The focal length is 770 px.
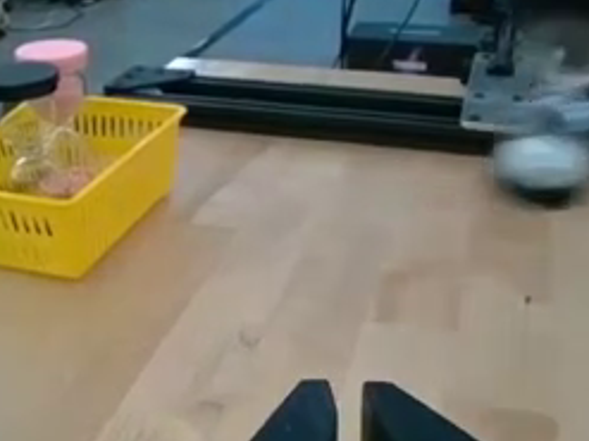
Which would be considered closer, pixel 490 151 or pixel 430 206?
pixel 430 206

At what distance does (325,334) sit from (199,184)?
192 mm

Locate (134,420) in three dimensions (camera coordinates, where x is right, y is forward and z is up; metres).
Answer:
(-0.070, 0.330, -0.087)

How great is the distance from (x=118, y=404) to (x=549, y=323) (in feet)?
0.71

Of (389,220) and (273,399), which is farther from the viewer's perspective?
(389,220)

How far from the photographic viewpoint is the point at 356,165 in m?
0.56

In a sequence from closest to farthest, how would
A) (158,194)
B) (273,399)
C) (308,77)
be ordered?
(273,399) → (158,194) → (308,77)

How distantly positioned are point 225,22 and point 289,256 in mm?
3325

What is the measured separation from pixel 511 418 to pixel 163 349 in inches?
6.52

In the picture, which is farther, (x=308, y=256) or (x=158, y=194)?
(x=158, y=194)

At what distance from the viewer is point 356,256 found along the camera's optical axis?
17.79 inches

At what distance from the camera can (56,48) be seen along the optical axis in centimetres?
47.2

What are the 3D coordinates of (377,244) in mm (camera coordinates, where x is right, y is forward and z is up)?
(50, 466, -15)

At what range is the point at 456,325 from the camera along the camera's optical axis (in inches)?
15.49

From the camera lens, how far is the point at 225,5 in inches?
153.16

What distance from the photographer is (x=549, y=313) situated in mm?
402

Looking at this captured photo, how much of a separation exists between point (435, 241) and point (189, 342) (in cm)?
16.9

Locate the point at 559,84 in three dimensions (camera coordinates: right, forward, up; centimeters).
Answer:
(18.8, 56.3, 9.6)

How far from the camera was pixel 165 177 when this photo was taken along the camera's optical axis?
0.51m

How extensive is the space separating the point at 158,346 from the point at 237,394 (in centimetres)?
5.4

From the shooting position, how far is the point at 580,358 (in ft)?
1.21

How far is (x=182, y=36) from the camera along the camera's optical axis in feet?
11.32

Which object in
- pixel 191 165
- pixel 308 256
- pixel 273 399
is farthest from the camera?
pixel 191 165
